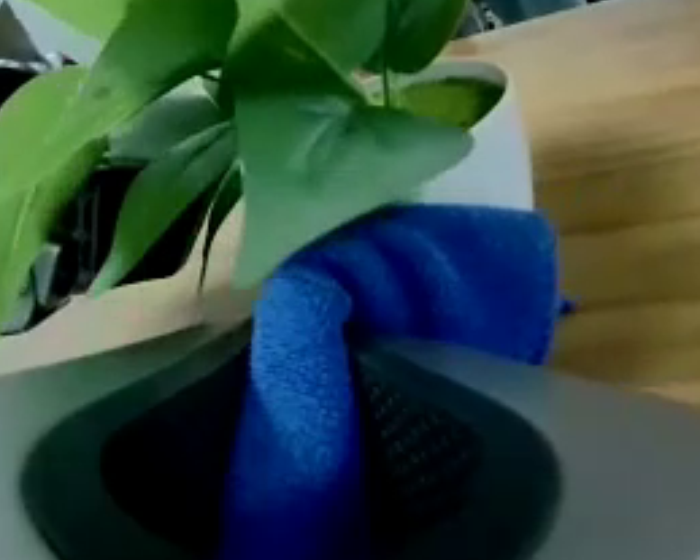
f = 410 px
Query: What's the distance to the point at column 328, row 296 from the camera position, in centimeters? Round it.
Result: Its depth is about 10 cm.
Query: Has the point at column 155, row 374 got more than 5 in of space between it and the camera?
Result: no
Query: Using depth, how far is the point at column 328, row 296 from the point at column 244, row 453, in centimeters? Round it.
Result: Somewhere around 4 cm.
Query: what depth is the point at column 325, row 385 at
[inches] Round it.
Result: Close to 4 in.
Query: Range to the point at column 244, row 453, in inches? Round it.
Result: Approximately 4 in.
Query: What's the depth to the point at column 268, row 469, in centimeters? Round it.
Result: Close to 9 cm.
